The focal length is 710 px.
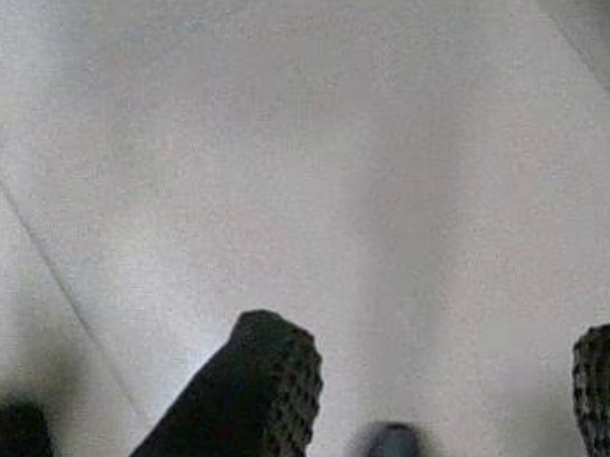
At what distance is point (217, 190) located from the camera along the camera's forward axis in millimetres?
682

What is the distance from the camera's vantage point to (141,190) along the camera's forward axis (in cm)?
69.2

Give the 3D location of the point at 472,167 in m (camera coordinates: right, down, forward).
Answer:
(0.155, -0.056, 0.652)

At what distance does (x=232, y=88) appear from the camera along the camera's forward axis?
70.3 cm

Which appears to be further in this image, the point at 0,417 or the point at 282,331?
the point at 0,417

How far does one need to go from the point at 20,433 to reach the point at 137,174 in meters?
0.252

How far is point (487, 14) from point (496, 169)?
0.156 meters

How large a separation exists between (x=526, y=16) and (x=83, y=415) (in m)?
0.557

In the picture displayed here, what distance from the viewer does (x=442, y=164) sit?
2.154ft

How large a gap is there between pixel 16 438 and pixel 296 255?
11.29 inches

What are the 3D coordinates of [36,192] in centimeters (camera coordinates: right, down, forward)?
(-24.9, -3.2, 70.3)

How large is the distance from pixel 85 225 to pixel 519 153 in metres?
0.409

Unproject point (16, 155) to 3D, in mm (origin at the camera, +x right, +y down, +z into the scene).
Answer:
(-269, -67, 714)

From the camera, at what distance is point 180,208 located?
682 millimetres

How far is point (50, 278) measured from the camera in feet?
2.233

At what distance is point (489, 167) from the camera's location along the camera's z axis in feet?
2.133

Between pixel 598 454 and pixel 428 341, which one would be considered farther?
pixel 428 341

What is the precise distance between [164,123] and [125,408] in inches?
10.52

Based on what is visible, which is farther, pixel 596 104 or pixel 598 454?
pixel 596 104

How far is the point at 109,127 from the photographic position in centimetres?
71.0

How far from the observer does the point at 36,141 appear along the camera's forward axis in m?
0.715
